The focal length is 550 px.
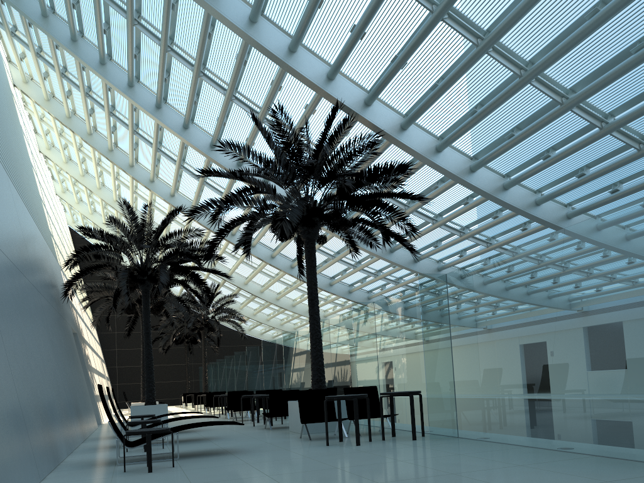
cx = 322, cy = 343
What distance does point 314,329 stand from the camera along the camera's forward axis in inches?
458

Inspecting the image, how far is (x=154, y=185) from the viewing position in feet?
73.2

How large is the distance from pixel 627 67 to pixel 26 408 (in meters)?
10.1

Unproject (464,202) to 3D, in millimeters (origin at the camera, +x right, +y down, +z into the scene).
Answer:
(3757, -3728, 14460)

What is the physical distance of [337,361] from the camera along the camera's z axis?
13.8m

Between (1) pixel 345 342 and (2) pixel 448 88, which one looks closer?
(2) pixel 448 88

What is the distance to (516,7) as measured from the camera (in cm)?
852

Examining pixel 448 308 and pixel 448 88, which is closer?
pixel 448 308

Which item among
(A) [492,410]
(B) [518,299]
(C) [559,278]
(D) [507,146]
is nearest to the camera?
(C) [559,278]

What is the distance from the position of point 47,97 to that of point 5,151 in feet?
35.8

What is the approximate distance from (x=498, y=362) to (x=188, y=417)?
6.02m

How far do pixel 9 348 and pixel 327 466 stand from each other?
165 inches

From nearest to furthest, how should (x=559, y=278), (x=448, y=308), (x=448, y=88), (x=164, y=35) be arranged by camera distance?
1. (x=559, y=278)
2. (x=448, y=308)
3. (x=448, y=88)
4. (x=164, y=35)

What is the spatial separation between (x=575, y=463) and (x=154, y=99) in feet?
52.0

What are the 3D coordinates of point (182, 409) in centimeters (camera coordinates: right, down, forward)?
(-787, 370, 3096)

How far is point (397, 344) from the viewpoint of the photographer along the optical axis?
10.6 m

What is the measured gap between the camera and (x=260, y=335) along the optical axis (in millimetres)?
41860

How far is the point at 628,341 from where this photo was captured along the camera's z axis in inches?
224

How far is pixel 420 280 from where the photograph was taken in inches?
345

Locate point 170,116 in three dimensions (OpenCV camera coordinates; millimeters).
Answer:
(-4609, -6904, 16638)

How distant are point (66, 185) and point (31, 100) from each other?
34.0 feet

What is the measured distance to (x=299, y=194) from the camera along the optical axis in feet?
37.3

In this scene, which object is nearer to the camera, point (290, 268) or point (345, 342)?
point (345, 342)
